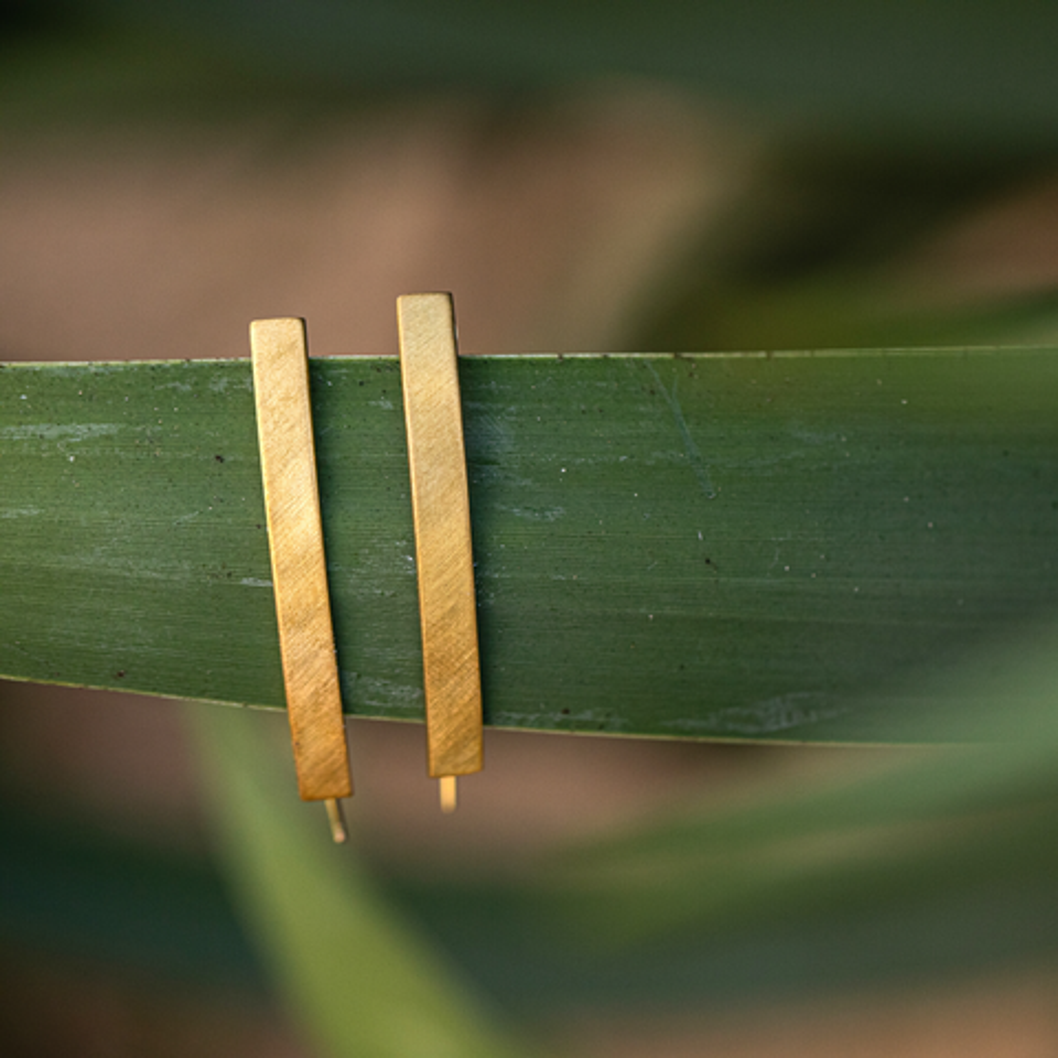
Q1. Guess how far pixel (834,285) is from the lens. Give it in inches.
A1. 3.6

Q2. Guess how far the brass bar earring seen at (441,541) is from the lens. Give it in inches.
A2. 2.8

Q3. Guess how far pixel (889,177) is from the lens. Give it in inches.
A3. 3.5

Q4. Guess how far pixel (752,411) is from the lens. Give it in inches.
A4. 2.8

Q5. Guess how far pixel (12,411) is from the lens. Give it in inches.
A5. 2.9

